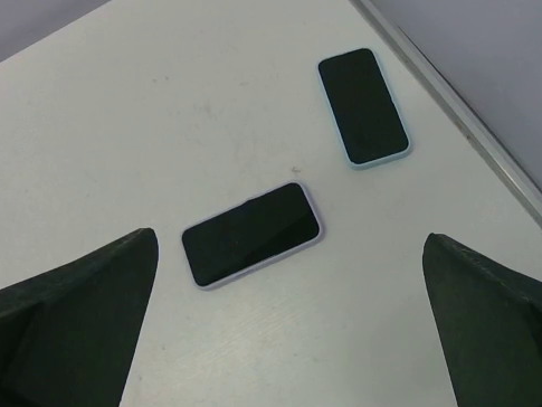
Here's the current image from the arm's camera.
Query: What is the distance between the camera and the blue-cased phone @ x=362, y=106?
Result: 0.504 meters
Query: Is the spot at pixel x=235, y=349 further away from the camera than the spot at pixel x=183, y=140?
Result: no
Query: Which is nearer to us in this shot, the lavender-cased phone @ x=253, y=235 or the spot at pixel x=59, y=112?
Result: the lavender-cased phone @ x=253, y=235
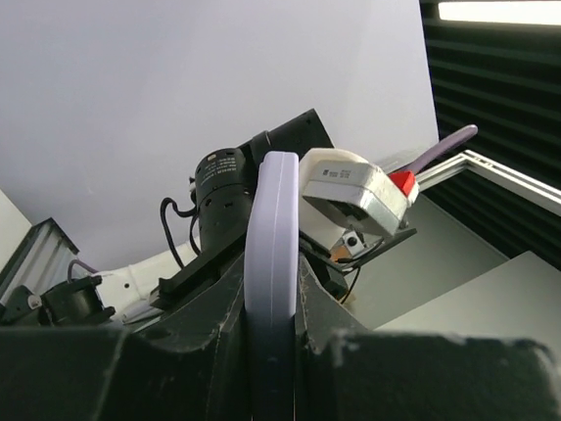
Query: What is the distance between the camera and the lavender phone case @ x=273, y=261?
Result: 0.089 meters
Query: Is the spot at pixel x=531, y=267 further away from the camera than the spot at pixel x=53, y=186?
Result: yes
Query: Which is nearer to us in this shot, the spot at pixel x=452, y=94 or the spot at pixel x=350, y=60?
Result: the spot at pixel x=350, y=60
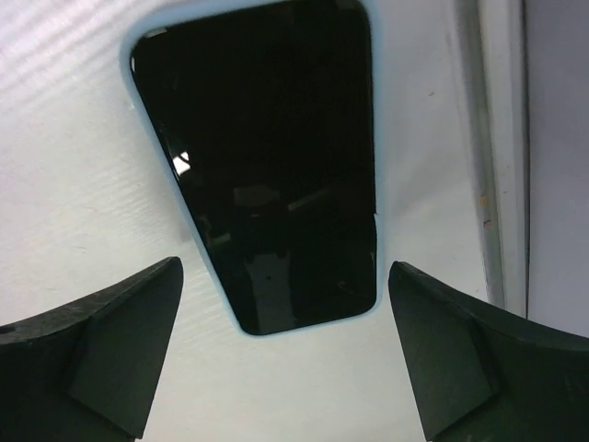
Query: What is the distance between the camera and the phone @ x=267, y=175?
Result: 0.129 meters
Query: Is the spot at pixel x=388, y=305 further away from the camera than the spot at pixel x=433, y=69?
Result: yes
Query: Which is nearer to us in this shot, the spot at pixel x=399, y=374 or the spot at pixel x=354, y=323?
Result: the spot at pixel x=354, y=323
